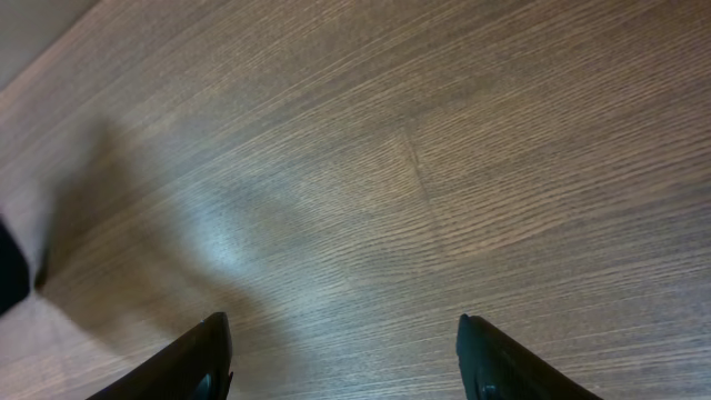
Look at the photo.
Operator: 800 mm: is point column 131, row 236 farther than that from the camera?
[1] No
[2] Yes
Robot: 1
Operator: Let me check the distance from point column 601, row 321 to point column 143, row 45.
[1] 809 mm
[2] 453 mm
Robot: 2
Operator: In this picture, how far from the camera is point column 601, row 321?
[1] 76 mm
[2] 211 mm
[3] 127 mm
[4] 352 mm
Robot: 2
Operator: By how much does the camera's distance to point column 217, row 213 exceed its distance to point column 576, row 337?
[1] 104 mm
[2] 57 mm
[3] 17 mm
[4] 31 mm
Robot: 1
